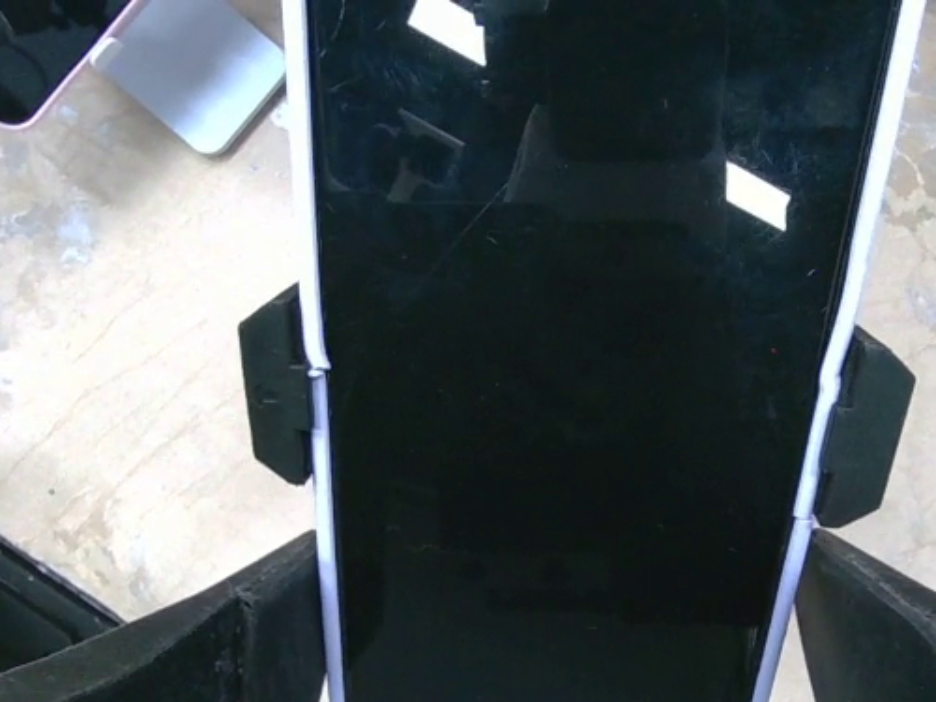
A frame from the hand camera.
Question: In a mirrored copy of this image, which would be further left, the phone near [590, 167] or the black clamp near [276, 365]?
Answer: the phone

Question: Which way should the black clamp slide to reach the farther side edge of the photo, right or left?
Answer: right

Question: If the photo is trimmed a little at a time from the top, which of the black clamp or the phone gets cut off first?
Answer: the phone

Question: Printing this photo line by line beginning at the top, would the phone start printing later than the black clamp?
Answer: no

